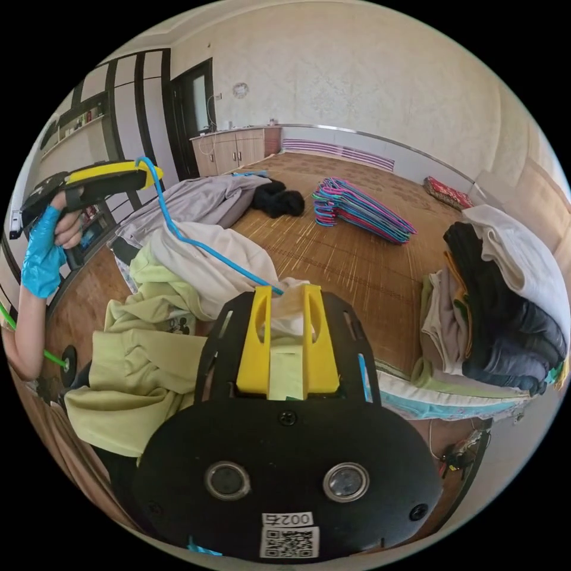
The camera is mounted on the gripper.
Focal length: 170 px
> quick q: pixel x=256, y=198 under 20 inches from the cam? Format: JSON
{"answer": false}
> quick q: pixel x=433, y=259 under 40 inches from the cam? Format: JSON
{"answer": true}
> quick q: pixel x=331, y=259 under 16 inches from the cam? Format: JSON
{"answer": false}
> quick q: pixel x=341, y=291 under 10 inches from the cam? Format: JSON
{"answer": false}
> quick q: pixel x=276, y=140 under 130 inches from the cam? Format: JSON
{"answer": true}
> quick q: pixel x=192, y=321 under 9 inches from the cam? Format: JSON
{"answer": false}
